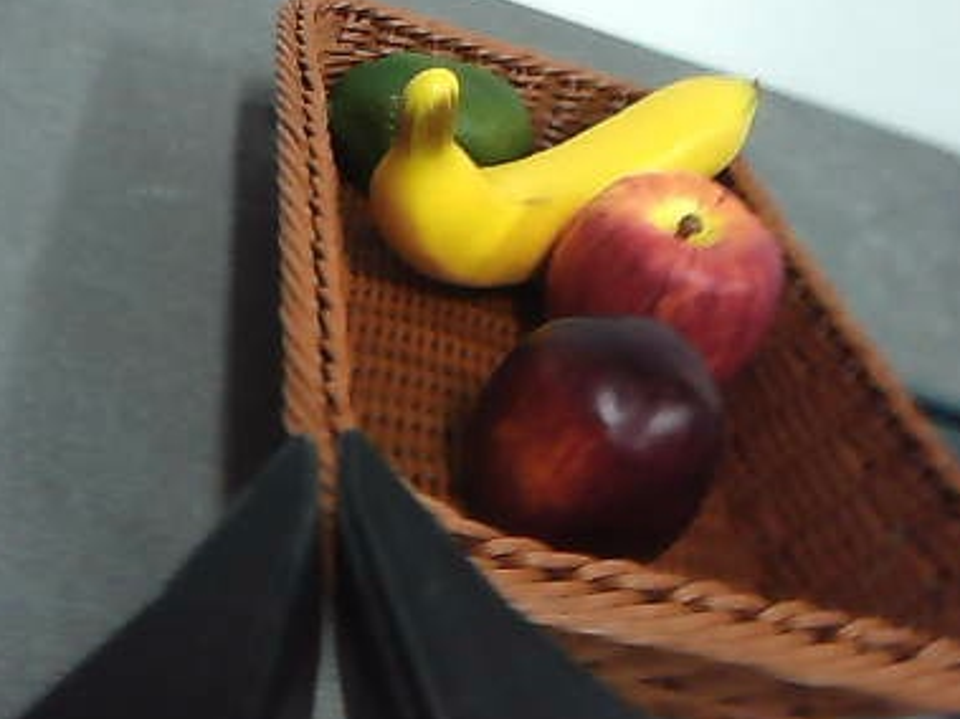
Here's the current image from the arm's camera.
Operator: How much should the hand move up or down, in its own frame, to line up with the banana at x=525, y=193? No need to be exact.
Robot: down by 6 centimetres
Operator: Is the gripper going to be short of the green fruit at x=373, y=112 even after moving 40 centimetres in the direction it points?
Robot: no
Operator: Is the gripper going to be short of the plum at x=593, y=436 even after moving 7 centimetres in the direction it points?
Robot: yes
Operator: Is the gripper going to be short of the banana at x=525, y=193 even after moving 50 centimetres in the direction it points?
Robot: no
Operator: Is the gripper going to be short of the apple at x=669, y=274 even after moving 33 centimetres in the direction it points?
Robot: no
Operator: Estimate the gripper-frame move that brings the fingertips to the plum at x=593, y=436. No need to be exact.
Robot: right by 6 centimetres / down by 8 centimetres / forward by 13 centimetres
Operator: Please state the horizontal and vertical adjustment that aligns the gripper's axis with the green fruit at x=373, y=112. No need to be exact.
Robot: right by 2 centimetres / down by 5 centimetres
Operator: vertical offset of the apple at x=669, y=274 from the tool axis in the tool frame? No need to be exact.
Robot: down by 7 centimetres
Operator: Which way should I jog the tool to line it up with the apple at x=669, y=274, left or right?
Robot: right
